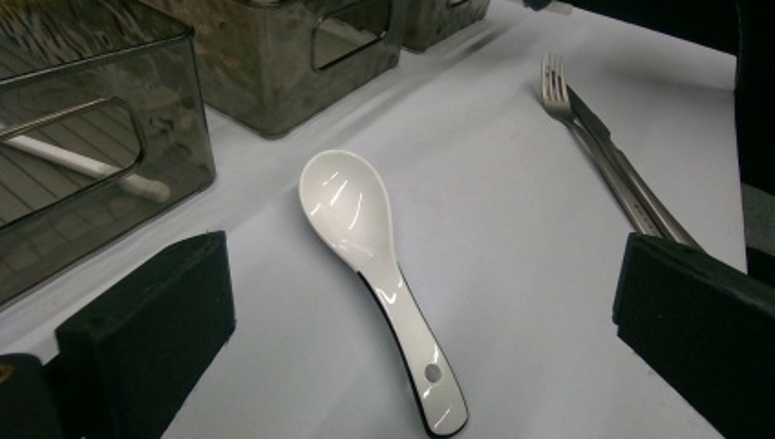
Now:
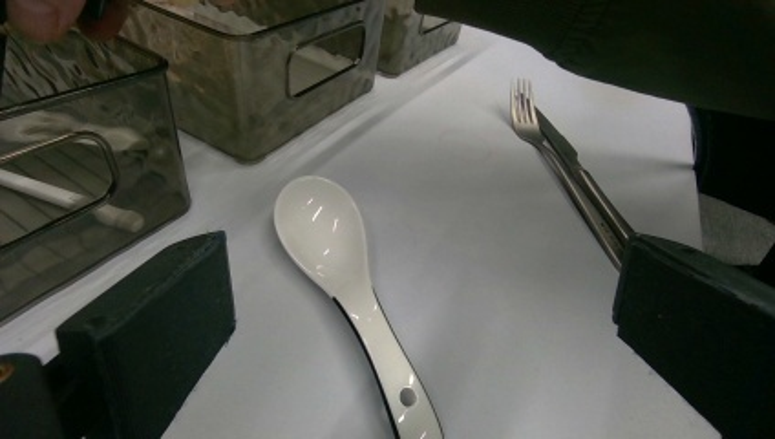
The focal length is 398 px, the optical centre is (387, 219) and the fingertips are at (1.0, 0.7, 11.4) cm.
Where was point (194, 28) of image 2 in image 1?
out of view
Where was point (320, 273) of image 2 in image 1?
[345, 247]
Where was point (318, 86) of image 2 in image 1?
[343, 60]
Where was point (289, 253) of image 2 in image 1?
[314, 226]
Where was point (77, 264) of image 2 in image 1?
[106, 233]
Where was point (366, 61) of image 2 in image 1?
[392, 35]
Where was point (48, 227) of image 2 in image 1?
[77, 195]
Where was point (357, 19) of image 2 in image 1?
out of view
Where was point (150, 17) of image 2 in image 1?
out of view
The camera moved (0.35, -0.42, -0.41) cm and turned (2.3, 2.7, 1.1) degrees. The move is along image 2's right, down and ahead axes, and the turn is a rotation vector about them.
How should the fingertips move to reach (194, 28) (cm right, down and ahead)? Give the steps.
Same point in image 1: out of view, so can't triangulate
Depth by eye ≈ 19.2 cm
Right of the camera = (x - centre x) * depth / focal length = (194 - 387) * 19.2 / 398 = -9.3 cm
Down from the camera = (y - centre y) * depth / focal length = (28 - 219) * 19.2 / 398 = -9.2 cm
From the fingertips = (right, down, depth) - fingertips = (-9.3, -9.2, 19.2) - (1.0, 0.7, 11.4) = (-10.3, -9.9, 7.8) cm
Is that point where the fingertips would close? no
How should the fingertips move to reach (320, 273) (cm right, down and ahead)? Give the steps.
Same point in image 1: (345, 247)
Lens distortion: small
Corrected for the turn = (345, 247) rotated by (-2.3, -2.7, -1.1) degrees = (326, 264)
Shift in y = 264 - 273 = -9 px, too small to triangulate
Depth by eye ≈ 18.7 cm
Right of the camera = (x - centre x) * depth / focal length = (320 - 387) * 18.7 / 398 = -3.1 cm
Down from the camera = (y - centre y) * depth / focal length = (273 - 219) * 18.7 / 398 = 2.5 cm
From the fingertips = (right, down, depth) - fingertips = (-3.1, 2.5, 18.7) - (1.0, 0.7, 11.4) = (-4.1, 1.8, 7.3) cm
Is that point where the fingertips would close? no
